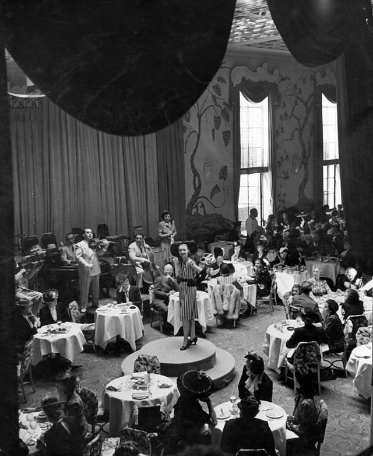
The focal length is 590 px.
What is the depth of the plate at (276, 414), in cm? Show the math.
Edges: (265, 413), (284, 413)
Physical size ≈ 18.1 cm
Size in the image = 284 − 265 = 19 px
Distance = focal length × physical size ÷ size in the image = 590 × 18.1 ÷ 19 = 562.1 cm
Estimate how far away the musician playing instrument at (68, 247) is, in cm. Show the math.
Edges: (67, 234), (68, 265)
Physical size ≈ 28.2 cm
Size in the image = √((68 − 67)² + (265 − 234)²) = 31 px
Distance = focal length × physical size ÷ size in the image = 590 × 28.2 ÷ 31 = 536.7 cm
